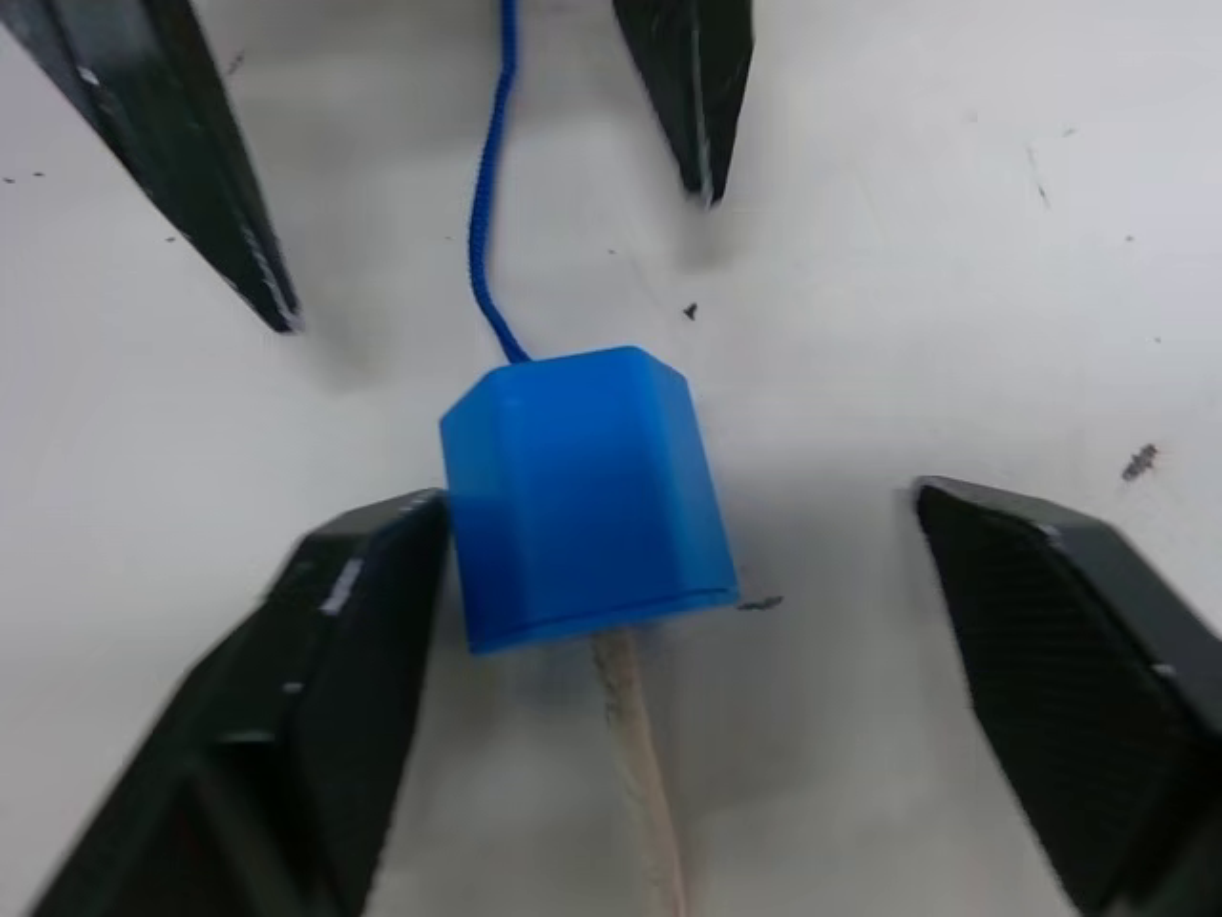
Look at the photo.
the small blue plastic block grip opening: 3.2 centimetres
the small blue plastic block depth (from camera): 8.2 centimetres
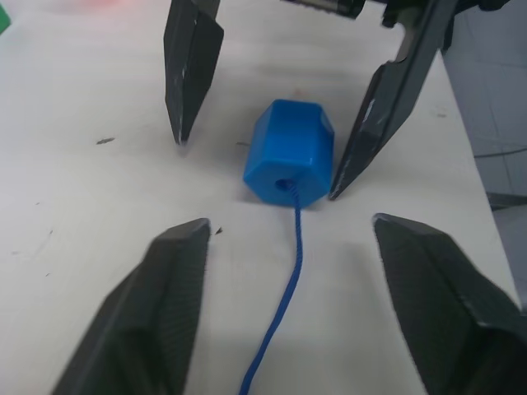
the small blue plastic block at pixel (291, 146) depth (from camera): 11.3 centimetres
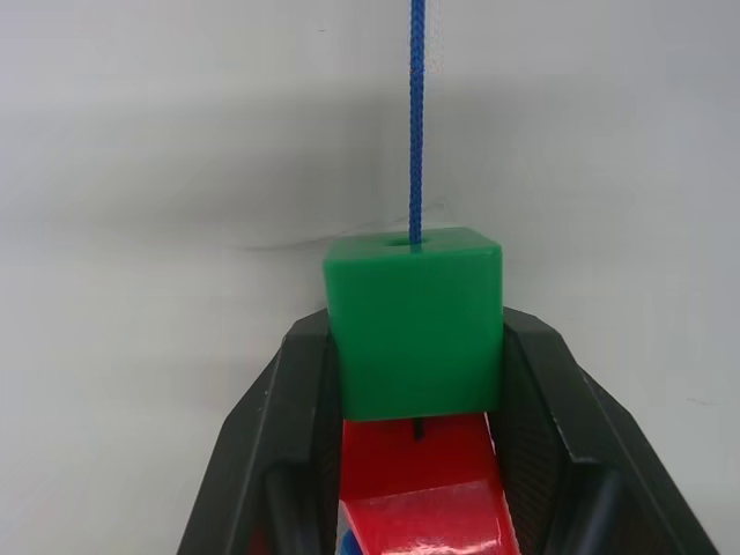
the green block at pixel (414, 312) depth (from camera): 7.4 centimetres
